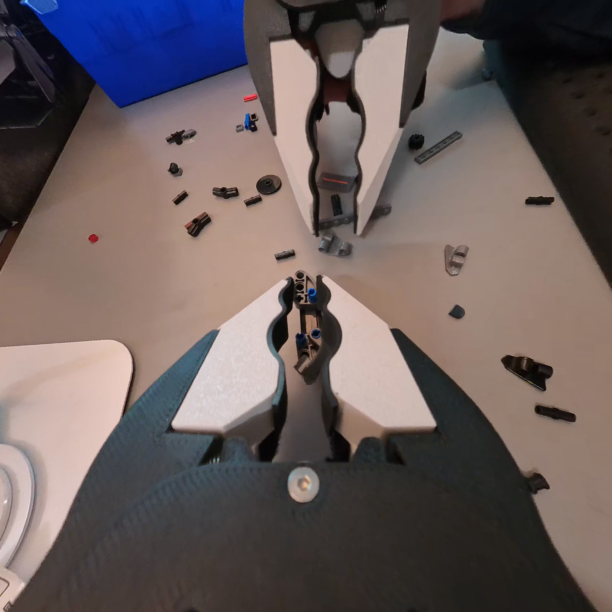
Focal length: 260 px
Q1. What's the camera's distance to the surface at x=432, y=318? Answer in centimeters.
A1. Approx. 17.2 centimeters.

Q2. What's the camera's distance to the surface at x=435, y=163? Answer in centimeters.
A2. Approx. 22.4 centimeters.

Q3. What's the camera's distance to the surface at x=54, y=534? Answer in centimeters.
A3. Approx. 15.2 centimeters.

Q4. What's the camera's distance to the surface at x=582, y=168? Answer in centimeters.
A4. Approx. 18.2 centimeters.

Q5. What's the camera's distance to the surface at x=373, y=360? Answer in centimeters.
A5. Approx. 8.1 centimeters.

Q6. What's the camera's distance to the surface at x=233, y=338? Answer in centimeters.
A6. Approx. 9.0 centimeters.

